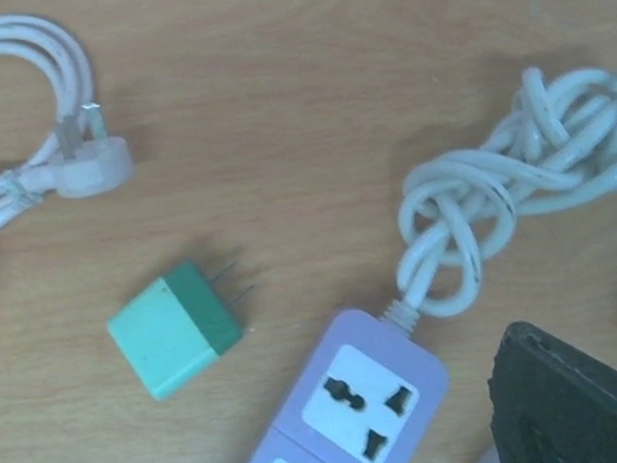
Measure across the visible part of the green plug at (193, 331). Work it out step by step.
Physical size: about 4.0 cm
Endpoints: (155, 281), (215, 360)
Size in the image = sqrt((215 - 155)^2 + (360 - 281)^2) = 99 px
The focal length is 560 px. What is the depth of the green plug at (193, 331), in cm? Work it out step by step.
Distance from the camera = focal length * physical size / size in the image = 560 * 4.0 / 99 = 22.6 cm
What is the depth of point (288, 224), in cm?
26.0
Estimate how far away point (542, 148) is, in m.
0.226
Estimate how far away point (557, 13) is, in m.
0.272
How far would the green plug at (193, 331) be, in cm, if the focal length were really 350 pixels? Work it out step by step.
Distance from the camera = focal length * physical size / size in the image = 350 * 4.0 / 99 = 14.1 cm
